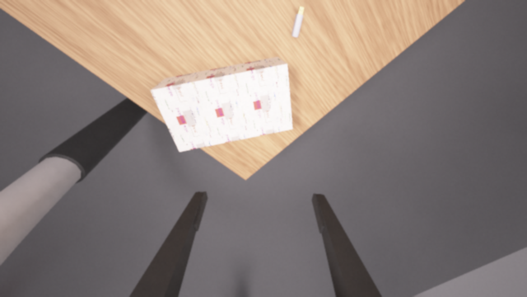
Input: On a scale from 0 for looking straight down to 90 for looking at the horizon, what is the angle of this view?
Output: about 33°
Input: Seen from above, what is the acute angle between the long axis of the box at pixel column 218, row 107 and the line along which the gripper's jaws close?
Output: about 10°
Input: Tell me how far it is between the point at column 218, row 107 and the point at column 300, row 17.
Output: about 23 cm
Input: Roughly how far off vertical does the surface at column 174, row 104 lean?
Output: about 90°
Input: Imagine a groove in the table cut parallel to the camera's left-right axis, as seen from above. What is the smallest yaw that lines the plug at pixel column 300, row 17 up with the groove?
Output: about 79°
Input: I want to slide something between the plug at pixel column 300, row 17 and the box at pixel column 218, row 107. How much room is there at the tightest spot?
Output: about 5 cm
